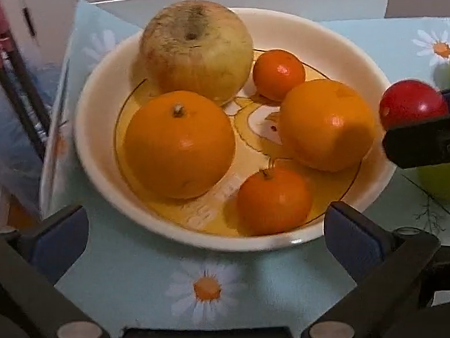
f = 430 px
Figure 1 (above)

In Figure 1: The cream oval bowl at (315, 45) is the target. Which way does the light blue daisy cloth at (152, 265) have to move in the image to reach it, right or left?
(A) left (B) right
B
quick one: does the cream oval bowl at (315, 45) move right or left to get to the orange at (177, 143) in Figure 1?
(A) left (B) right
A
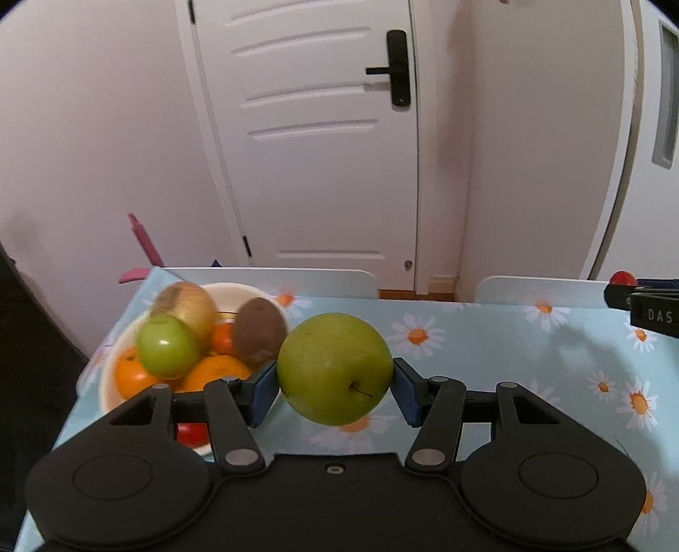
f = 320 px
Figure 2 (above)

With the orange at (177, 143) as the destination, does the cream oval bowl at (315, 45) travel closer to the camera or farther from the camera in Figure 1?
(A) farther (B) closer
B
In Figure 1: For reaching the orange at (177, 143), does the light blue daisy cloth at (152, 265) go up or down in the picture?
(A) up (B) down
A
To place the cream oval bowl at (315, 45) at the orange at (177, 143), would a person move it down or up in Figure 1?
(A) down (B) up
A
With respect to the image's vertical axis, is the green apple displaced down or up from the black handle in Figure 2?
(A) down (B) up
A
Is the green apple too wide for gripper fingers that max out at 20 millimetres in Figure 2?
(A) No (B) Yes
B
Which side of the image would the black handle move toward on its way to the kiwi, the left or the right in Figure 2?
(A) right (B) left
B
